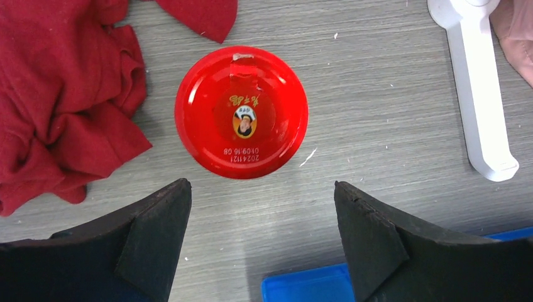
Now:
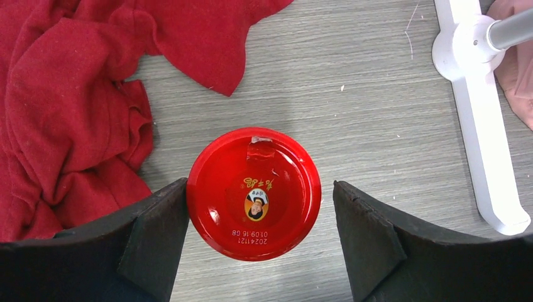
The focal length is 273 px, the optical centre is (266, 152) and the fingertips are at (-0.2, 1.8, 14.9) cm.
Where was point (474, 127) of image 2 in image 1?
[467, 75]
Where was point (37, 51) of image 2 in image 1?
out of view
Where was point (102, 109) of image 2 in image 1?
[93, 50]
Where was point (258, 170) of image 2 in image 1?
[243, 87]
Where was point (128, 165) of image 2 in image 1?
[121, 111]
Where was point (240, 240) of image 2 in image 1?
[232, 158]
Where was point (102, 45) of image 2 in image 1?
out of view
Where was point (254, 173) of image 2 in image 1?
[239, 90]
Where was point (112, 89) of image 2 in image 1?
[102, 32]
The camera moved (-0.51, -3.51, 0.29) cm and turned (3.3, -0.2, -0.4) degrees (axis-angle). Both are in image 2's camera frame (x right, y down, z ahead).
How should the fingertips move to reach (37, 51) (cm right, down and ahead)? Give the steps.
Same point in image 1: out of view, so can't triangulate
Depth ≈ 18.8 cm
Right of the camera ≈ -16.0 cm
Down from the camera ≈ -7.1 cm
Offset = (right, down, depth) - fingertips = (-16.0, -7.1, 18.8) - (-0.2, 1.8, 14.9) = (-15.8, -8.9, 3.9) cm
Between the fingers? no
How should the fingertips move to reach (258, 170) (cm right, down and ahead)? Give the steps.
Same point in image 1: (243, 87)
Lens distortion: small
Corrected for the turn = (243, 87) rotated by (-3.3, 0.2, 0.4) degrees = (245, 103)
Parallax in y = 103 - 170 = -67 px
Pixels from centre = 103 - 152 = -49 px
Depth = (focal length * move down - pixels from centre * move ahead) / parallax = (273 * (-3.51) - (-49) * 0.29) / (-67) = (-958.23 - (-14.21)) / (-67) = -944.02 / (-67) = 14.1 cm
Right of the camera = (x - centre x) * depth / focal length = (258 - 266) * 14.1 / 273 = -0.4 cm
Down from the camera = (y - centre y) * depth / focal length = (170 - 152) * 14.1 / 273 = 0.9 cm
Offset = (right, down, depth) - fingertips = (-0.4, 0.9, 14.1) - (-0.2, 1.8, 14.9) = (-0.2, -0.9, -0.8) cm
Between the fingers? maybe
